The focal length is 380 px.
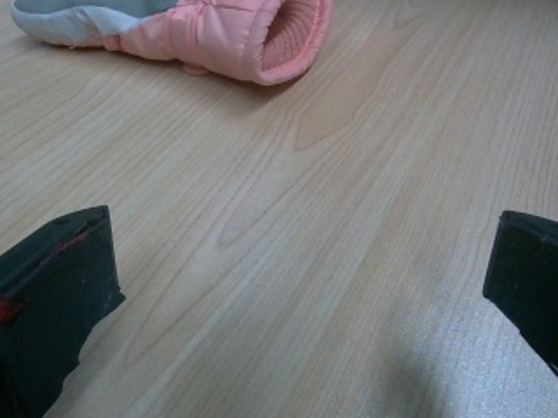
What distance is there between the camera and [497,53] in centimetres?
22.2

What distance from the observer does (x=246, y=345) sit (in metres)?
0.117

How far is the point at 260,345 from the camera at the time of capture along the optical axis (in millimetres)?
117

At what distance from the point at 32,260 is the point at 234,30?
14.5 centimetres

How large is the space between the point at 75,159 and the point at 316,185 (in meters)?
0.111

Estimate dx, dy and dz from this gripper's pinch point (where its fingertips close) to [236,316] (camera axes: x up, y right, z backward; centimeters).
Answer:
(-2.7, -1.9, -0.9)

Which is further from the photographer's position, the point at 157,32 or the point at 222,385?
the point at 157,32

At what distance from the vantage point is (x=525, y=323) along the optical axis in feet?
0.268

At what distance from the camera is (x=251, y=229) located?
0.145 m

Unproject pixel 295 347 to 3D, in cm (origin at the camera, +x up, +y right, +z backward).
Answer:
(-4.3, 0.5, -11.7)

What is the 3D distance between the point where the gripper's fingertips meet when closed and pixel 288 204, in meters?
0.040

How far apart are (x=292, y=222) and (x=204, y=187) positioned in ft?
0.134

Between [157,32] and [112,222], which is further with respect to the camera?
[157,32]

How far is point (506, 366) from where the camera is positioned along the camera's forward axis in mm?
113

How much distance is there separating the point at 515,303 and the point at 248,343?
0.239 feet

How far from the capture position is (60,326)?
68 millimetres

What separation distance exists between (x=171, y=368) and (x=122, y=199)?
0.075 meters

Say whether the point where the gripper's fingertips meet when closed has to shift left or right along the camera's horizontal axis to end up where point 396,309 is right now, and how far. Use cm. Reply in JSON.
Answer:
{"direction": "right", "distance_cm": 3.3}

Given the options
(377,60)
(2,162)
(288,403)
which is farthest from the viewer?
(377,60)

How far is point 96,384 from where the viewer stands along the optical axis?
110 mm

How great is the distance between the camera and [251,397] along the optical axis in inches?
4.24

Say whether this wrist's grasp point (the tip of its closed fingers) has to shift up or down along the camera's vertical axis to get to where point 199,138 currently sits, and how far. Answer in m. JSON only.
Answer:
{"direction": "up", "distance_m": 0.041}

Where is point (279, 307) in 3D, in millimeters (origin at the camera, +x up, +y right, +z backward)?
(-33, 0, -125)

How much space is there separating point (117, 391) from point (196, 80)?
0.161 meters

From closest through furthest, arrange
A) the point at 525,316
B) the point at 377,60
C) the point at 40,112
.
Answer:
the point at 525,316, the point at 40,112, the point at 377,60

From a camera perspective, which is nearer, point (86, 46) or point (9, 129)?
point (9, 129)

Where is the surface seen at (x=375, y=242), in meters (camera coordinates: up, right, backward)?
(-0.012, 0.035, -0.140)
